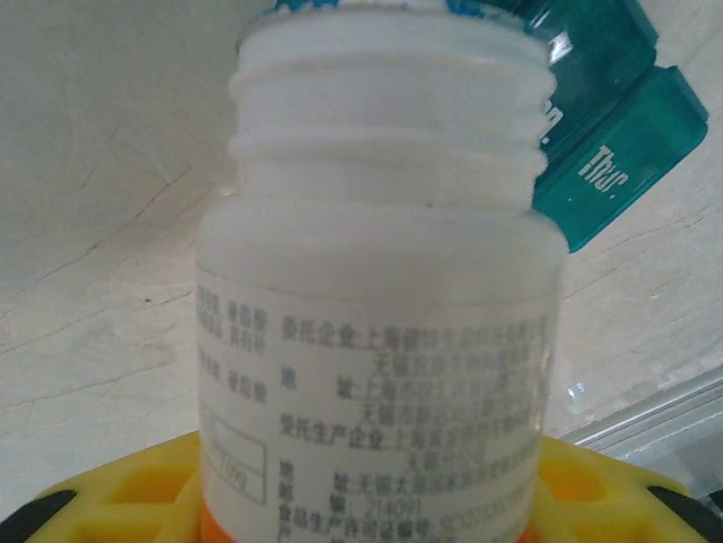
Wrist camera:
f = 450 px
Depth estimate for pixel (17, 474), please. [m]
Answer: 0.143
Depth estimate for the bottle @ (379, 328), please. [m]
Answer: 0.047
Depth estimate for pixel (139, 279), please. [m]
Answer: 0.105
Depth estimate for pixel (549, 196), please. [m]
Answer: 0.092
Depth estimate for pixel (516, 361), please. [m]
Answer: 0.053
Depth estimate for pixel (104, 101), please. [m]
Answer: 0.077
